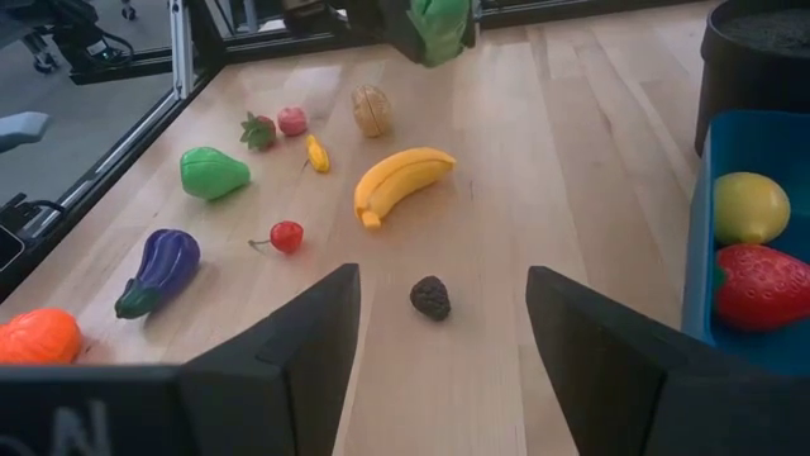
Question: Suppose the wrist-camera picture is spun 180 degrees. Of the yellow lemon-like fruit at [752, 204] or the red strawberry at [763, 291], which ends up closer to the image's bottom?
Answer: the yellow lemon-like fruit

Question: If the photo were read like a map with north at the top, which of the yellow lemon-like fruit at [752, 204] or the red strawberry at [763, 291] would be further north?
Answer: the yellow lemon-like fruit

Question: If someone accidentally deleted half the image and the red strawberry at [763, 291] vanished, which half went, left or right?
Answer: right

